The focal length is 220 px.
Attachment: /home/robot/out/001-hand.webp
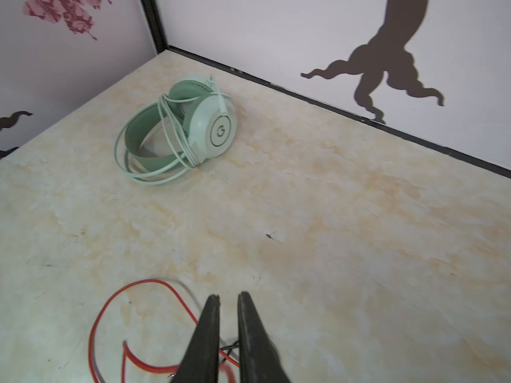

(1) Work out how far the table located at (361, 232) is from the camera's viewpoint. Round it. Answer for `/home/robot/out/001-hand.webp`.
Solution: About 33 cm from the camera.
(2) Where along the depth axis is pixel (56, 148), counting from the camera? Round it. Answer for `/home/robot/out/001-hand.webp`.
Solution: Roughly 40 cm.
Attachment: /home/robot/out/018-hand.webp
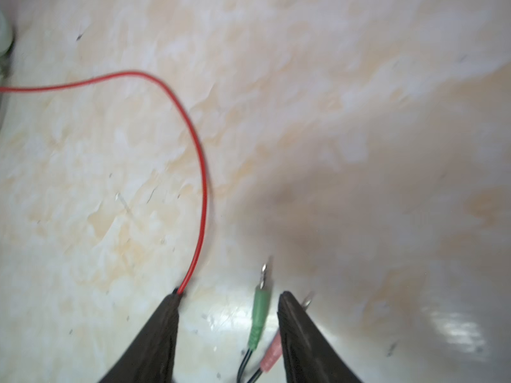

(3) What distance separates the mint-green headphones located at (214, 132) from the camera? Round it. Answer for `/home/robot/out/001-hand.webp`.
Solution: It's about 34 cm away.
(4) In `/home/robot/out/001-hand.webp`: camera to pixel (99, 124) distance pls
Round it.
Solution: I'd say 44 cm.
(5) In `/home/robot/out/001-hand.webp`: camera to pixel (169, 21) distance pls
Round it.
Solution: About 57 cm.
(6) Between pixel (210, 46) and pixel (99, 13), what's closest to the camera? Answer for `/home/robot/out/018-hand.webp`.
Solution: Pixel (210, 46) is closest.
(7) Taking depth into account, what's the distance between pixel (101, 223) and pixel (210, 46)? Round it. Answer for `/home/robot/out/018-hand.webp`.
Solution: Roughly 17 cm.
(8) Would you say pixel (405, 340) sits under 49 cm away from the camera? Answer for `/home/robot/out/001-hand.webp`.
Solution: yes
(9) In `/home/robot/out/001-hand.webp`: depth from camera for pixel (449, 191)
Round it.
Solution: Roughly 37 cm.
